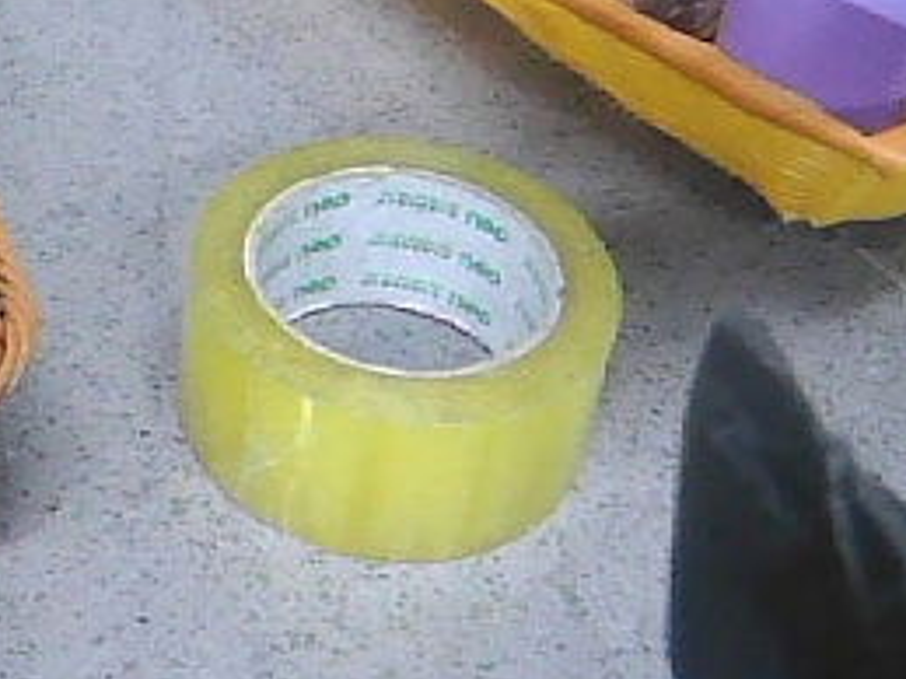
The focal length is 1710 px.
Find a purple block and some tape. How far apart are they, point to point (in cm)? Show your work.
Purple block: pixel (858, 15), depth: about 50.2 cm
Tape: pixel (383, 456), depth: about 39.9 cm
Gap in the image plane: about 18.1 cm
Depth gap = 50.2 - 39.9 = 10.3 cm
Total distance = sqrt(gap in the image plane^2 + depth gap^2) = sqrt(18.1^2 + 10.3^2) = 20.8 cm
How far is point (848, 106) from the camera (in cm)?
51.4
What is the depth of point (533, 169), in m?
0.552
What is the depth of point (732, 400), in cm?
10.8
